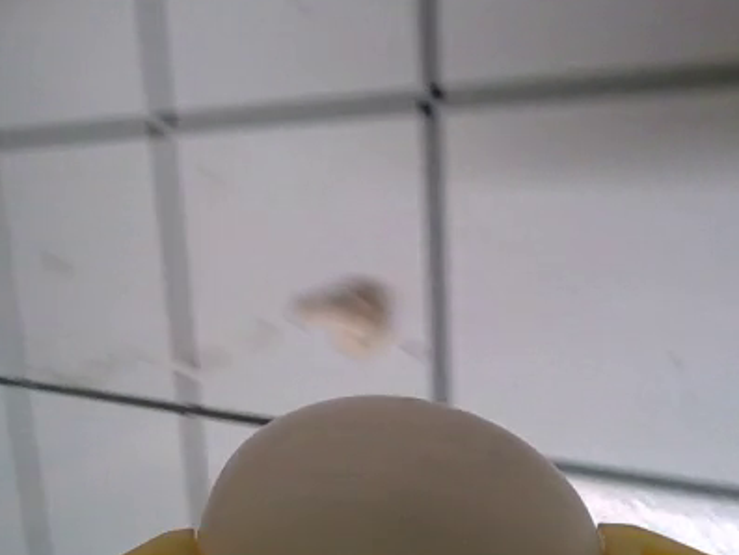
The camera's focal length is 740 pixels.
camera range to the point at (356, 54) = 21 cm
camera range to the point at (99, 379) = 29 cm
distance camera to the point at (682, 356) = 18 cm
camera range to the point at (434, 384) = 21 cm
